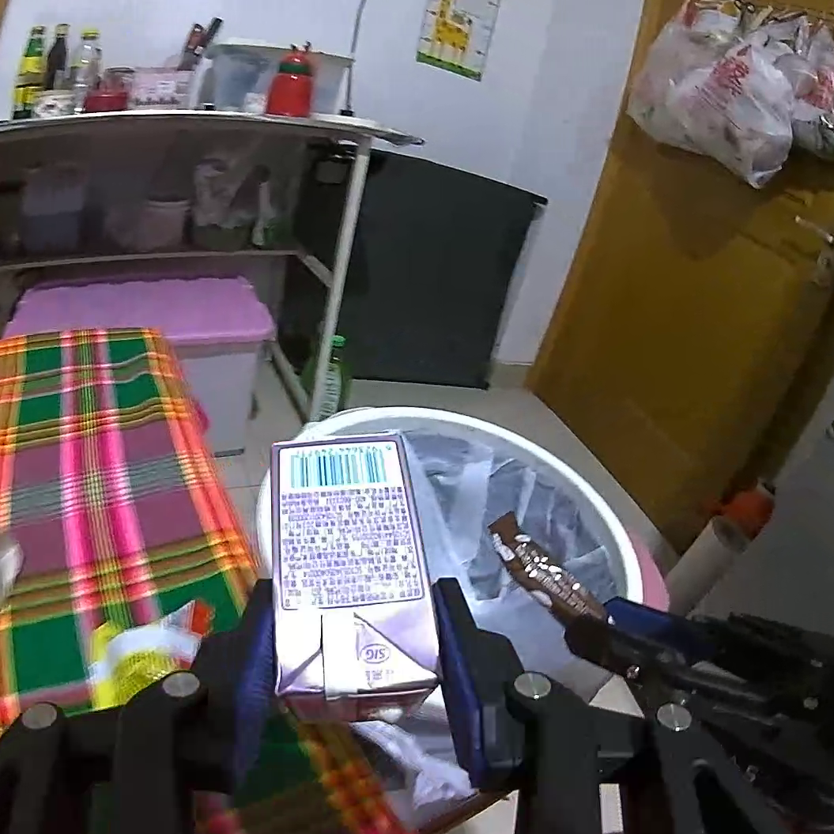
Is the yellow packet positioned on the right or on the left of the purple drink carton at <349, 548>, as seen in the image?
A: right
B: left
B
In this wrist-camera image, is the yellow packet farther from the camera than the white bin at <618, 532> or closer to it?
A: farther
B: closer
B
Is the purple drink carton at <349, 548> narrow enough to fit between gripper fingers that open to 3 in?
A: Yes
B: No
A
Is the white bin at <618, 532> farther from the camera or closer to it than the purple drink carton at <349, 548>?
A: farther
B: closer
A
